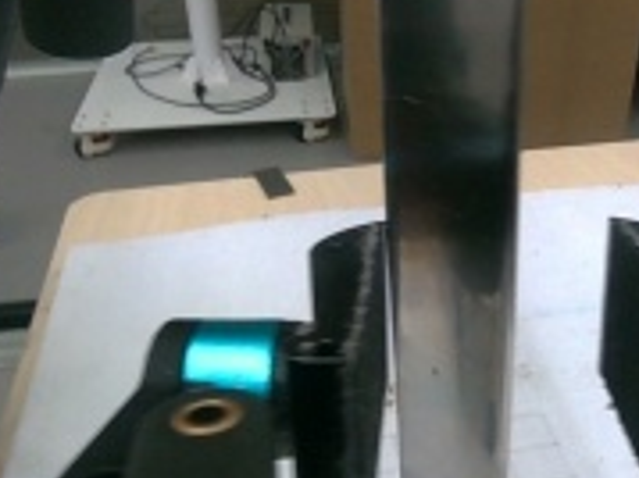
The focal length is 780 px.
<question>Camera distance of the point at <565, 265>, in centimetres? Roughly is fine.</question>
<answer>~45 centimetres</answer>
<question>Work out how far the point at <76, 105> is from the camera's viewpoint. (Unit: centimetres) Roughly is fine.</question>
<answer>~235 centimetres</answer>
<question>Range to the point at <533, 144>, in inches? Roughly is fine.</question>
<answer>~79 inches</answer>
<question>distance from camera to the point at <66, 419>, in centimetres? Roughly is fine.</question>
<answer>~38 centimetres</answer>
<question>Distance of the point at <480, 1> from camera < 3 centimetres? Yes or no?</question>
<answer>No</answer>
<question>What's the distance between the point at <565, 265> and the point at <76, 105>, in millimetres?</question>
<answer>~2112 millimetres</answer>
